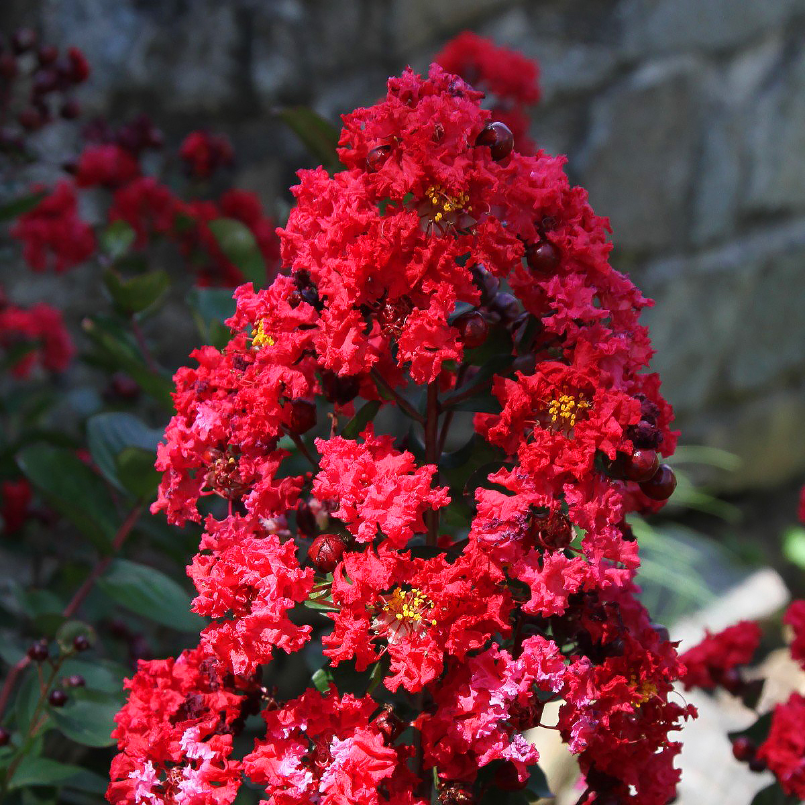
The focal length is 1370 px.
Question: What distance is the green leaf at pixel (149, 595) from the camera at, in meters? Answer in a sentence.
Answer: The green leaf at pixel (149, 595) lies at roughly 0.490 m from the camera.

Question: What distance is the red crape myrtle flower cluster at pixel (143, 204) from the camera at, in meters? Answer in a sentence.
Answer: The red crape myrtle flower cluster at pixel (143, 204) lies at roughly 0.671 m from the camera.

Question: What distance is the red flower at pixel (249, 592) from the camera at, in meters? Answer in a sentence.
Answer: The red flower at pixel (249, 592) lies at roughly 0.367 m from the camera.

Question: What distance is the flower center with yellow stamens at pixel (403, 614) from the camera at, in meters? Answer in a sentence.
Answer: The flower center with yellow stamens at pixel (403, 614) lies at roughly 0.362 m from the camera.

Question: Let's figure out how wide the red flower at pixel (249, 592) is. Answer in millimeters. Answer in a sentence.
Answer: The width of the red flower at pixel (249, 592) is 40 mm.

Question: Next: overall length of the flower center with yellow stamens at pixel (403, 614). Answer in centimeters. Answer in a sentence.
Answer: The longest side of the flower center with yellow stamens at pixel (403, 614) is approximately 1.7 cm.

